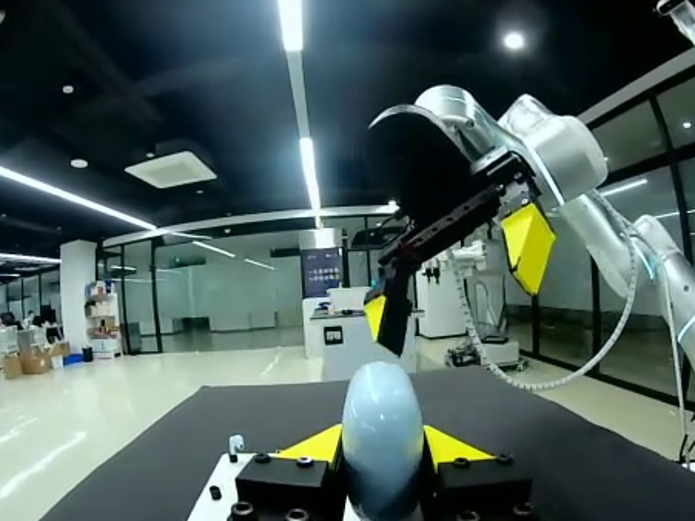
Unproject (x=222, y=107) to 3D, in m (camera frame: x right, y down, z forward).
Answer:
(-1.272, -1.548, 2.823)

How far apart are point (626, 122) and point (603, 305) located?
5.750 feet

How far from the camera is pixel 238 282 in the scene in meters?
5.099

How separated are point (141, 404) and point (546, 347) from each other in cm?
416.0

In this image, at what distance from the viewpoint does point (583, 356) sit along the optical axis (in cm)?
237.9

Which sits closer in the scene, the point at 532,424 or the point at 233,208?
the point at 532,424

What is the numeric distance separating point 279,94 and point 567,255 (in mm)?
3285

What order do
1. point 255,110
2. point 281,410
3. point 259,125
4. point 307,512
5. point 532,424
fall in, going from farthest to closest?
point 259,125 > point 255,110 > point 281,410 > point 532,424 > point 307,512

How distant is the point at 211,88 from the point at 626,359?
14.390ft

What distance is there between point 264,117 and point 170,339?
3934 mm

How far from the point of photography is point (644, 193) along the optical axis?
187.0cm

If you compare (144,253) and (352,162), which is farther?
(144,253)

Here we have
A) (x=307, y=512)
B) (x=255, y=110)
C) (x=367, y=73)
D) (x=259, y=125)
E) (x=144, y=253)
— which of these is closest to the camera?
(x=307, y=512)

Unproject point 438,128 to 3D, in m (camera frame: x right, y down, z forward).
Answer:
(0.058, -0.090, 0.200)

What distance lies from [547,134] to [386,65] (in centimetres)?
266.4

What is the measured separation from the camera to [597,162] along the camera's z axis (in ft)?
0.904

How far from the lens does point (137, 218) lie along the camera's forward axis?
4919mm

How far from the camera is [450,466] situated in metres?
0.071

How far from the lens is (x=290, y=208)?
5.587 meters

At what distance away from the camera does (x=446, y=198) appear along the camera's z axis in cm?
22.2

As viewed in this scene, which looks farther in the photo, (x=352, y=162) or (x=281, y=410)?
(x=352, y=162)

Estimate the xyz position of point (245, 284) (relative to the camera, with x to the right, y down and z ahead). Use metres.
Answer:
(-1.654, 0.347, 5.090)

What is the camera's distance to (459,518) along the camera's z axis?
0.054 meters
